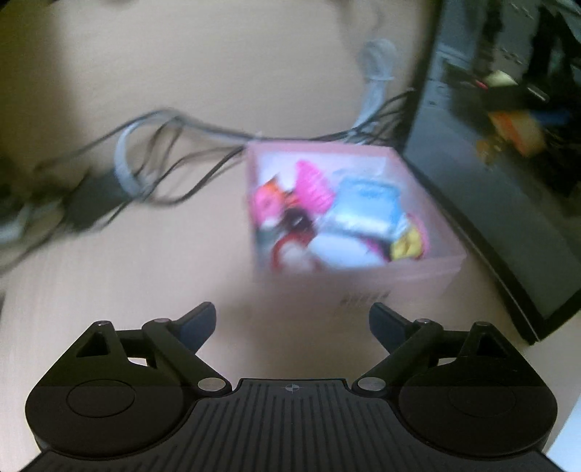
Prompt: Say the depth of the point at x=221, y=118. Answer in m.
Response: Estimated at 0.350 m.

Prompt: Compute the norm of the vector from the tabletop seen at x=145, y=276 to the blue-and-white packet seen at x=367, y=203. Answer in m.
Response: It comes to 0.230 m.

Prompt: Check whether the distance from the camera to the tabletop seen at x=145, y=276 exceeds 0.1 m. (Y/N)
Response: Y

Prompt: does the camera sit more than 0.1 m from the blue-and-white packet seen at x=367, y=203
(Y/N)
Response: Y

